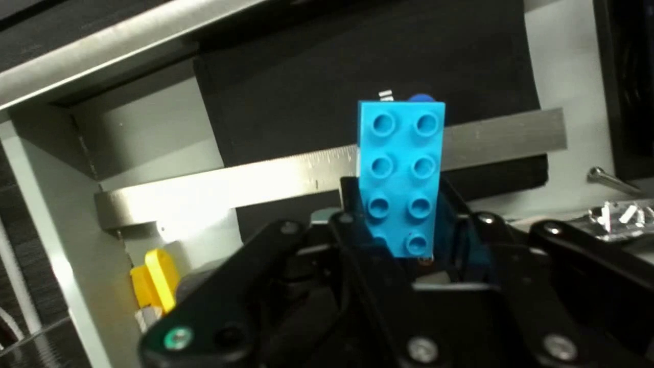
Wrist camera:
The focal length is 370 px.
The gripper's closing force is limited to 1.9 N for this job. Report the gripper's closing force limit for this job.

The closing force limit is 1.9 N.

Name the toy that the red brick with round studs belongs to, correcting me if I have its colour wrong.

The brick is blue, a building-block toy.

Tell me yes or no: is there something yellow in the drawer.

Yes, there is a yellow object in the drawer.

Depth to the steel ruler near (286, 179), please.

26.0 centimetres

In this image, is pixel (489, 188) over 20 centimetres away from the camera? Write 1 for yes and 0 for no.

1

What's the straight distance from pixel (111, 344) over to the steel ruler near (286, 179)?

16.7 centimetres

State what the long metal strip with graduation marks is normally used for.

Measuring lengths

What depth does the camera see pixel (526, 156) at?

23.7 centimetres

